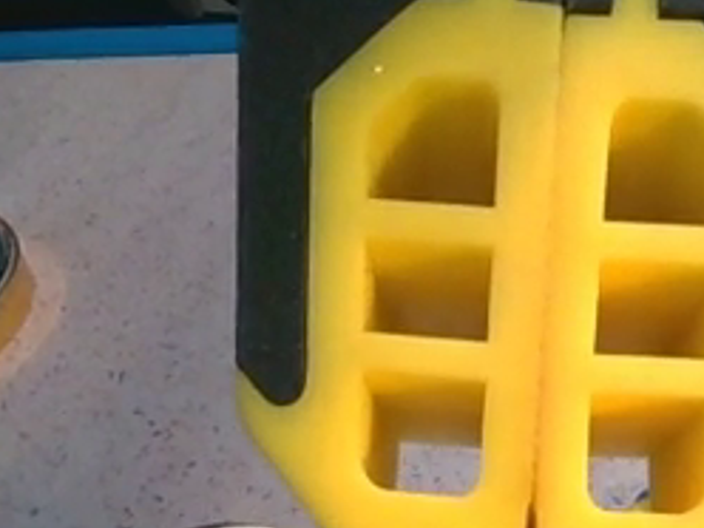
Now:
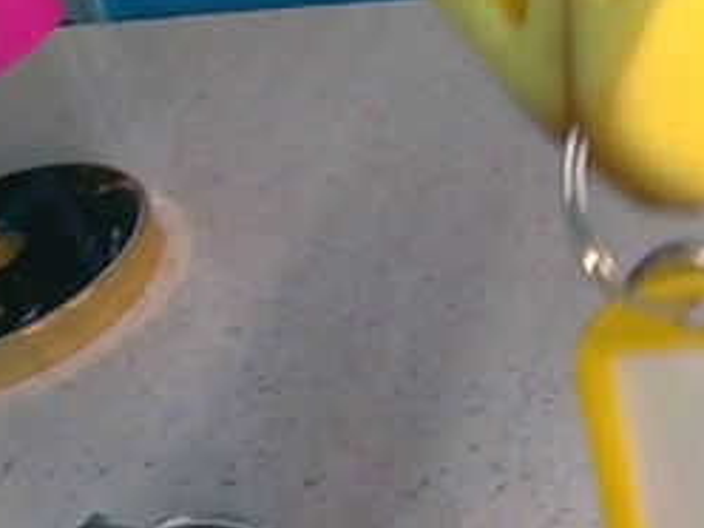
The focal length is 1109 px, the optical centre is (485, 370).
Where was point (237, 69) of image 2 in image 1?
[101, 114]
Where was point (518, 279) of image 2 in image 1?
hidden
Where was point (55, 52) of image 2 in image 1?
out of view
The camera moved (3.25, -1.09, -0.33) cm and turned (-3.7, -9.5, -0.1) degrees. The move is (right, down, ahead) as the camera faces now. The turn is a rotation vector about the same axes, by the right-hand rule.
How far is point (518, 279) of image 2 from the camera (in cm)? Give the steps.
In image 1: hidden, so can't triangulate
Depth by eye ≈ 44.6 cm
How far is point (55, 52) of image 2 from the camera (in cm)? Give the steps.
In image 1: out of view, so can't triangulate
Depth by eye ≈ 72.8 cm
